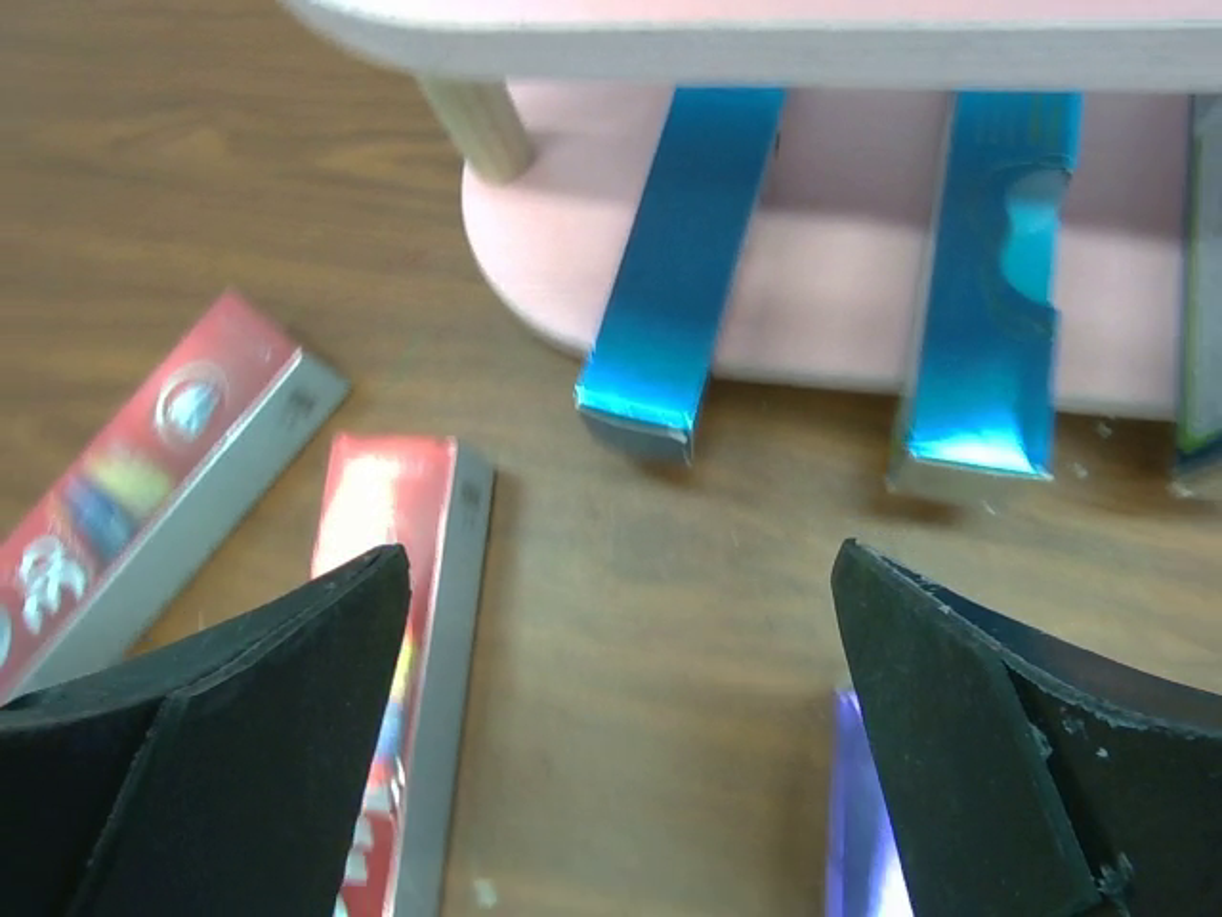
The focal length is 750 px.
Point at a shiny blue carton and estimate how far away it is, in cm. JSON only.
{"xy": [642, 381], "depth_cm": 24.7}
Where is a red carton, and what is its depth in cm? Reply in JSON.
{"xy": [222, 415], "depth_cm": 31.6}
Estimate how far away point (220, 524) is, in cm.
34.0
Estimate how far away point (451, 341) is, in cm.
35.1
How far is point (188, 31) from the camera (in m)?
0.433
